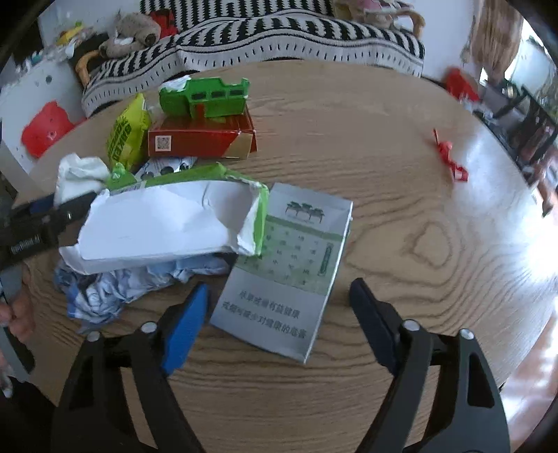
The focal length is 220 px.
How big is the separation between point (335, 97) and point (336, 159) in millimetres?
129

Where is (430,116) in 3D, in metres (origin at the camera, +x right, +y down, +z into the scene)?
(0.224, -0.167, 0.227)

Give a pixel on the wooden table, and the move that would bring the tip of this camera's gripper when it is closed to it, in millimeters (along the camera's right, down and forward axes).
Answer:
(400,194), offset (100, -64, 28)

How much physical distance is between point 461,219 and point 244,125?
21.4 cm

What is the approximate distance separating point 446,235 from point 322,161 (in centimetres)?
12.6

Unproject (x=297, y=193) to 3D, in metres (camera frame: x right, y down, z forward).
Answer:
(0.011, -0.021, 0.133)

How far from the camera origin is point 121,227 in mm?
91

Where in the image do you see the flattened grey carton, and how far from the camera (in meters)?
(286,275), 0.111 meters

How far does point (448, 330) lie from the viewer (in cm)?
10.2

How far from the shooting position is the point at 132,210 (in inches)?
3.75

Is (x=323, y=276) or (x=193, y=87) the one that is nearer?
(x=323, y=276)

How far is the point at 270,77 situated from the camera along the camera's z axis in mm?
275

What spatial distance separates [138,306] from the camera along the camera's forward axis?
0.12 meters

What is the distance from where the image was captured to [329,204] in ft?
0.41

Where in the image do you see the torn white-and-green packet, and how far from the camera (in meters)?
(163,223), 0.101 meters

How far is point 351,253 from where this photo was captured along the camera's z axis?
0.446 ft

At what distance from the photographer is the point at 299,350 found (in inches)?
3.67

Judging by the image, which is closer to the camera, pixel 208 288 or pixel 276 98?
pixel 208 288

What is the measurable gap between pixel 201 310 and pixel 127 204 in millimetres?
71

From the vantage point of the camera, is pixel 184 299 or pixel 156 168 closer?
pixel 184 299
